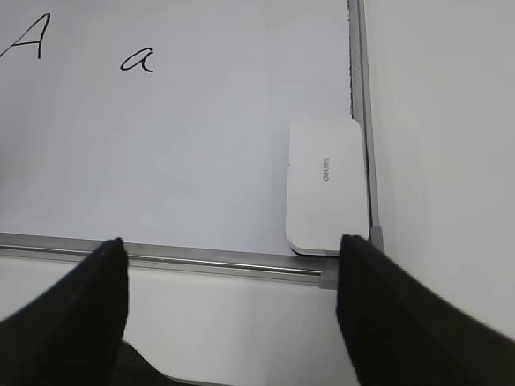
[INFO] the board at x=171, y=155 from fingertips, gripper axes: Left 2.1 inches; down 3.4 inches; forward 11.7 inches.
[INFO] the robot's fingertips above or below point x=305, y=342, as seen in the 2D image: Above.
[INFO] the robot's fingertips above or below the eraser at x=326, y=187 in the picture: Below.
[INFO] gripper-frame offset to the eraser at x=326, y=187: Right 3.2 inches; down 3.1 inches; forward 8.3 inches.
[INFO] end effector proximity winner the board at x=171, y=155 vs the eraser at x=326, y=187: The eraser.
